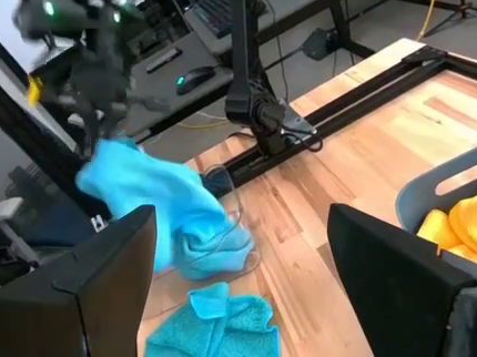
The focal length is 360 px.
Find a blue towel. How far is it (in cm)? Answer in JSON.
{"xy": [129, 179], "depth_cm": 48.0}
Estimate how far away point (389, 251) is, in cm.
7.6
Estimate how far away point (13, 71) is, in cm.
326.7
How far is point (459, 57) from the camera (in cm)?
69.4
